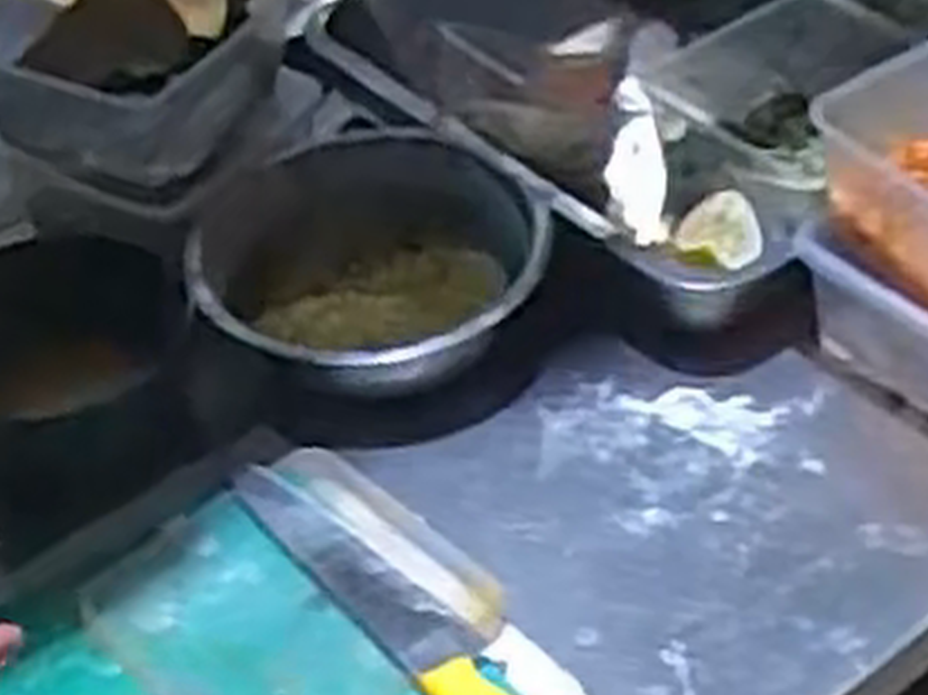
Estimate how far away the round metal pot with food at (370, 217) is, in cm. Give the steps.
Edges: (183, 262), (549, 262)
Real size ≈ 20.8 cm
Size in pixels = 549 - 183 = 366 px
Focal length ≈ 1700 px
Distance = focal length * real size / size in pixels = 1700 * 20.8 / 366 = 96.6 cm
